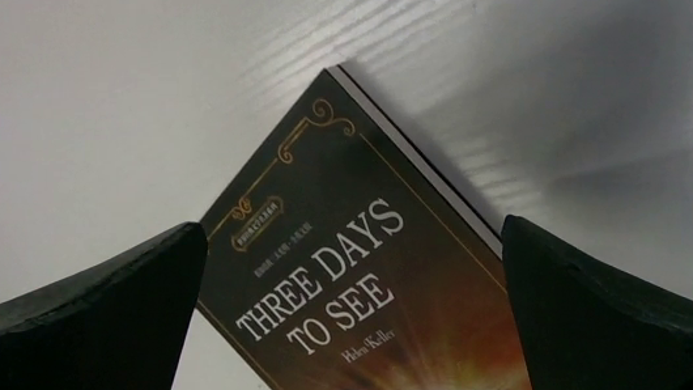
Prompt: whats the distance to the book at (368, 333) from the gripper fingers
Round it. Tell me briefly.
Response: Distance from the claw tips to the book at (368, 333) is estimated at 3 inches.

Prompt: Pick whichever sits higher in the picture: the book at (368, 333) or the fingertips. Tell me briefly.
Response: The fingertips are higher in the picture.

